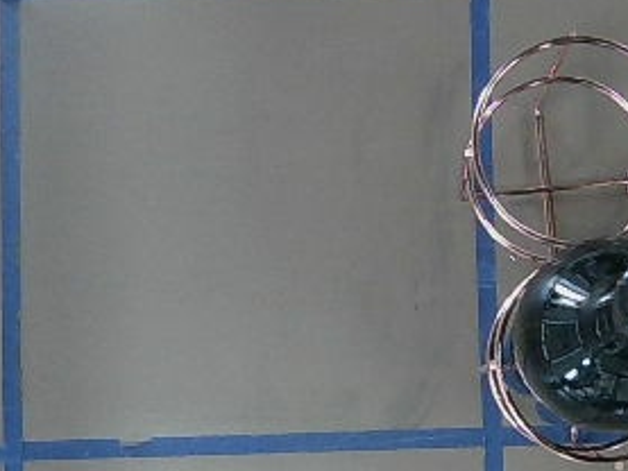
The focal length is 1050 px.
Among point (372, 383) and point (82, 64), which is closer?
point (372, 383)

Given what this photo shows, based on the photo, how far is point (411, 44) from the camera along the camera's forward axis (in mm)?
551

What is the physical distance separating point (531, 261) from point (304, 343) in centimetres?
12.4

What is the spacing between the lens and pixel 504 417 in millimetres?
521

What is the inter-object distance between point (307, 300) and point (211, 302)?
1.92 inches

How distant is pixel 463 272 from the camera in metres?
0.533

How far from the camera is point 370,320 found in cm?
53.6

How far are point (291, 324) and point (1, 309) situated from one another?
14.9cm

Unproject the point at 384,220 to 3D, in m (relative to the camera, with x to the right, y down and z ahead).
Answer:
(0.036, -0.008, 0.541)

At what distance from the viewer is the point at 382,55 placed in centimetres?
55.2

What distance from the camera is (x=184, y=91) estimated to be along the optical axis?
0.562 metres

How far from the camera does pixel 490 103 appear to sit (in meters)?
0.542

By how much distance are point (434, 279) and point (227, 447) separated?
136 mm

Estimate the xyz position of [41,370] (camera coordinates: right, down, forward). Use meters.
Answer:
(-0.138, 0.070, 0.554)

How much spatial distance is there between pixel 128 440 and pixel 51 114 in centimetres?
17.3

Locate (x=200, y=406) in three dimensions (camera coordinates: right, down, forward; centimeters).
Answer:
(-5.8, 8.8, 54.1)

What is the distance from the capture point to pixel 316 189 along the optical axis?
548 millimetres

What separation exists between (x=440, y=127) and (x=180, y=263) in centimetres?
15.1

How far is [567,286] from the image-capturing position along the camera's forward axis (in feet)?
1.214

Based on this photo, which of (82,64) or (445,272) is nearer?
(445,272)
